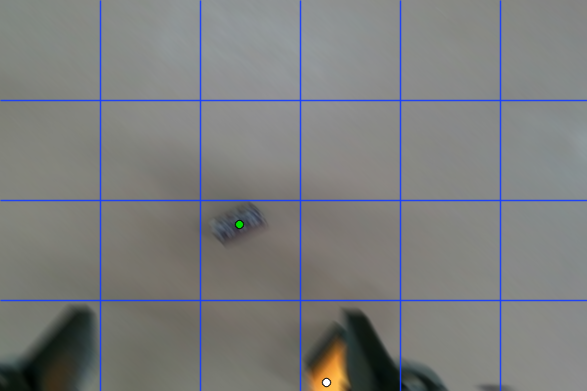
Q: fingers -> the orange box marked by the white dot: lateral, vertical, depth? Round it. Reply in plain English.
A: Using the gripper's own axes, the move from the fingertips to the orange box marked by the white dot is 0.11 m to the right, 0.26 m down and 0.34 m forward.
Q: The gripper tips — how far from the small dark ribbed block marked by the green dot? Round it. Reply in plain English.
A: The gap between the jaw tips and the small dark ribbed block marked by the green dot is about 0.38 m.
